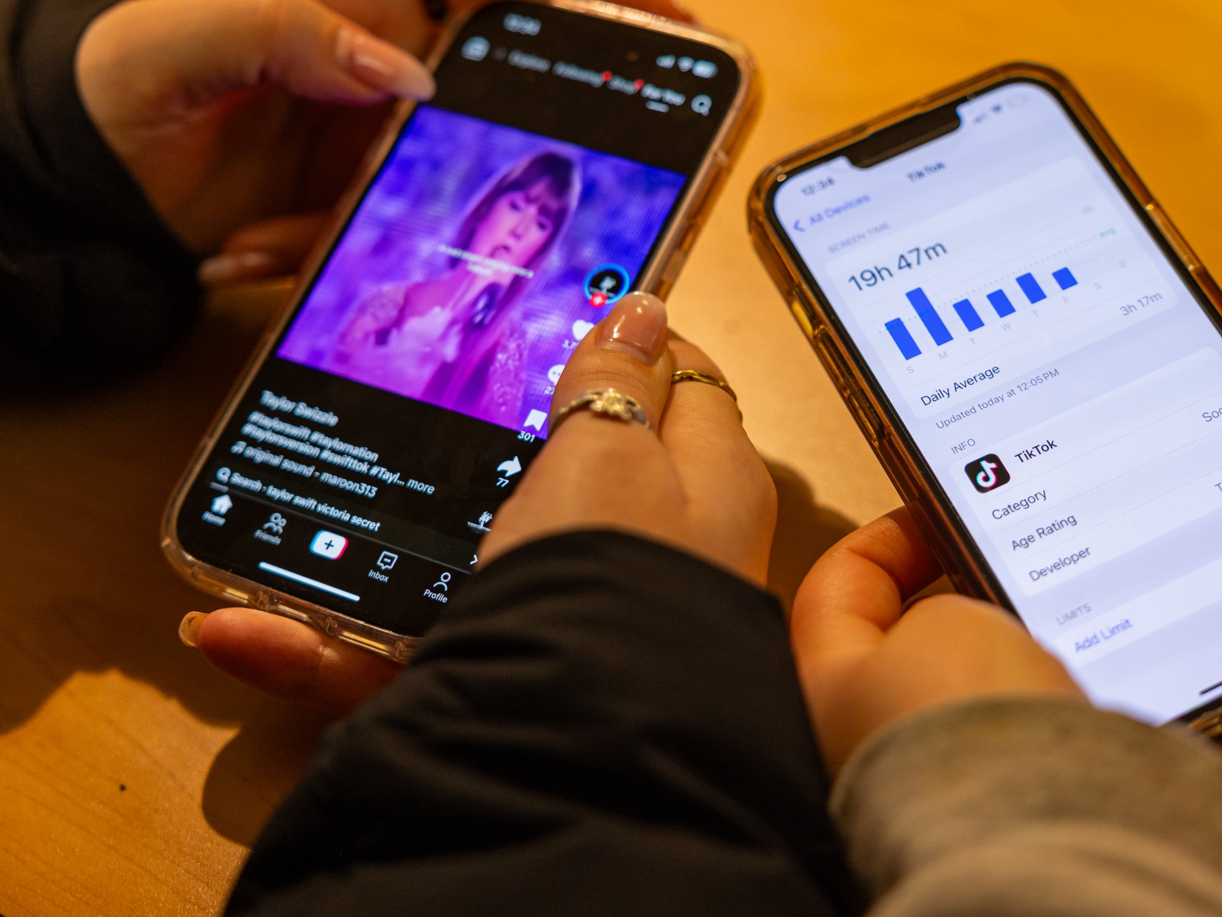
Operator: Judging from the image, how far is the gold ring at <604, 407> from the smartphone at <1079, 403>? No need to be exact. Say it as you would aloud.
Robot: ninety-seven millimetres
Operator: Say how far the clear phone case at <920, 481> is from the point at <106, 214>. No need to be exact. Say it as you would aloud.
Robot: two hundred three millimetres
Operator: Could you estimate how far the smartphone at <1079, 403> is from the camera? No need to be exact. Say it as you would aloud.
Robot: two hundred forty millimetres
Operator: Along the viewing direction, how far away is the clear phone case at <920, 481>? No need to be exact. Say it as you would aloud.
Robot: two hundred thirty-five millimetres
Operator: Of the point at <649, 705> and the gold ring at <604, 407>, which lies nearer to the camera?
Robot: the point at <649, 705>
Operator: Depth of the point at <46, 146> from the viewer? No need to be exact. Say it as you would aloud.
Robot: two hundred seventy-four millimetres
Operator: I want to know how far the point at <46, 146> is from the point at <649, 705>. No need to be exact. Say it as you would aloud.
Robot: two hundred seven millimetres
